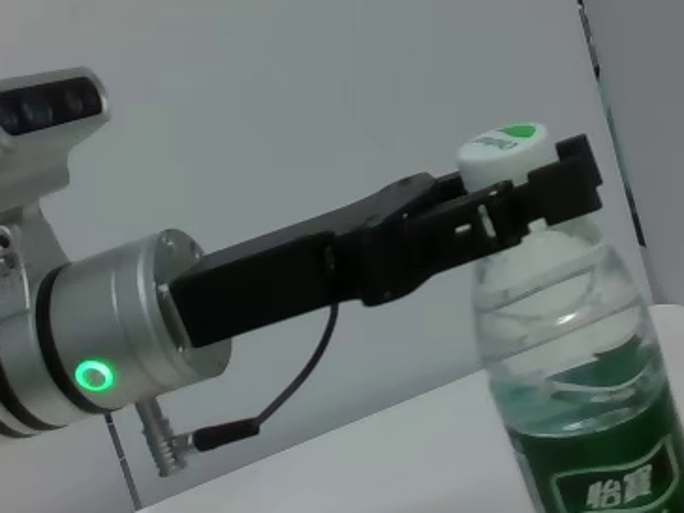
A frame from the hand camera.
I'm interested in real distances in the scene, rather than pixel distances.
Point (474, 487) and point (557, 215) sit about 294 mm from each other.
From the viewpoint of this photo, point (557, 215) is 388 mm away.
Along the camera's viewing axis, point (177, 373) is 419 mm out.
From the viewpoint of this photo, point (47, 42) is 728 mm away.
